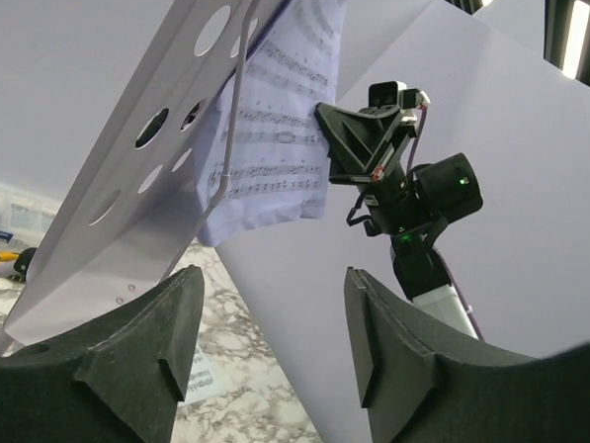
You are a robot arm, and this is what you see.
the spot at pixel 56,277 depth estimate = 18 cm
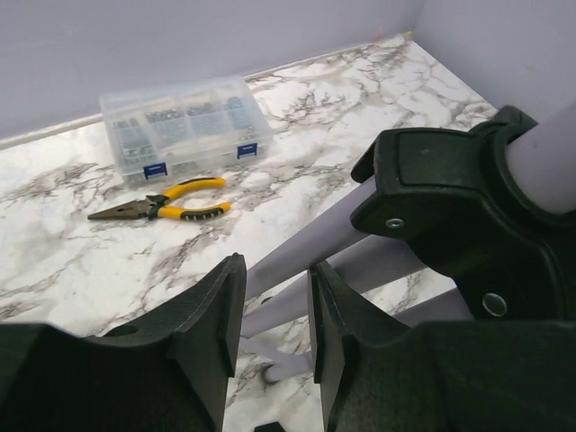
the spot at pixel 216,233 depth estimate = 43 cm
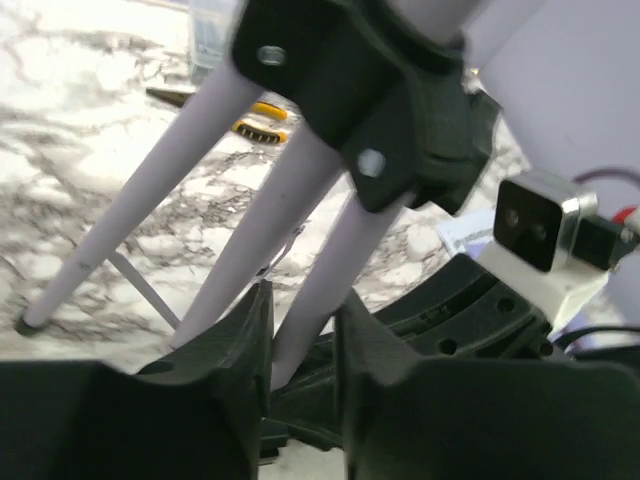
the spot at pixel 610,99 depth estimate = 69 cm
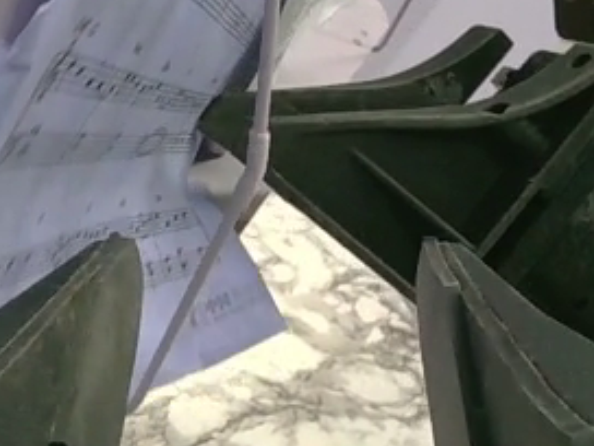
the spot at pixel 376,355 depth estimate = 102 cm
